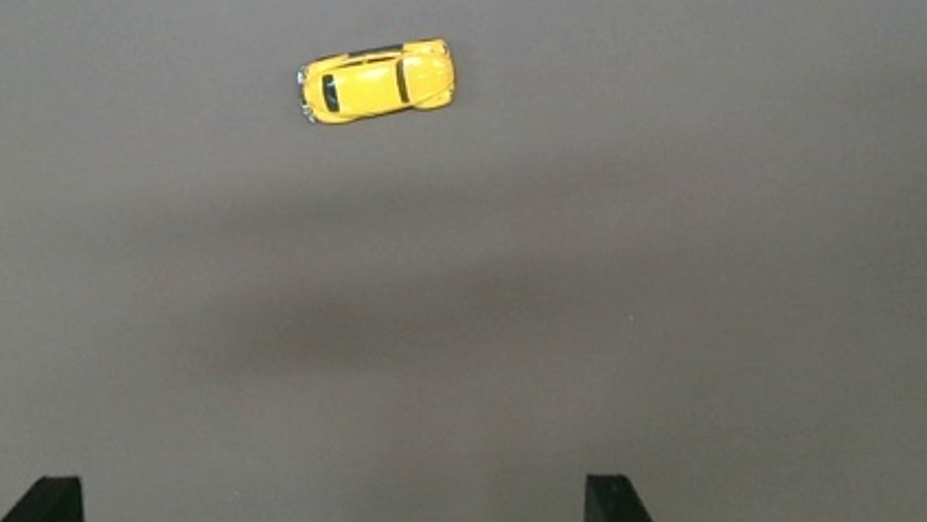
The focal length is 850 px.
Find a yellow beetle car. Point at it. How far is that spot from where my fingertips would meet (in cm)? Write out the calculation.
Where the fingertips would meet: at (336, 488), depth ≈ 16.4 cm
Yellow beetle car: at (371, 82), depth ≈ 58.0 cm
Forward = object depth - fingertip depth = 58.0 - 16.4 = 41.6 cm
Right of the fingertips ≈ -0.2 cm
Down from the fingertips ≈ -12.0 cm
Total distance = √(forward² + right² + down²) = √(41.6² + (-0.2)² + (-12.0)²) = 43.3 cm
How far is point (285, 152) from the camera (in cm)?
62.0
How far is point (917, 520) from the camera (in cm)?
70.0
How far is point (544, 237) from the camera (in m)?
0.638
